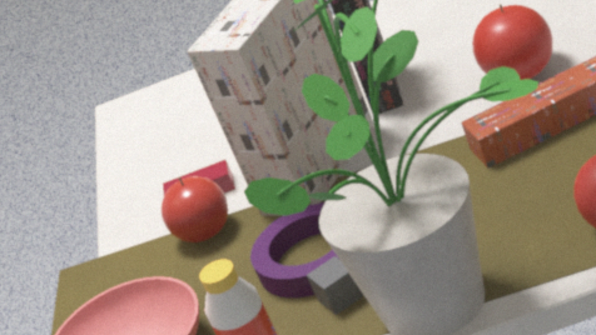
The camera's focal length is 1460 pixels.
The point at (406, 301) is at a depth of 1.20 m.
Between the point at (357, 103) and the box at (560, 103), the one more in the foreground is the point at (357, 103).
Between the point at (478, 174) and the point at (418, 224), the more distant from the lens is the point at (478, 174).
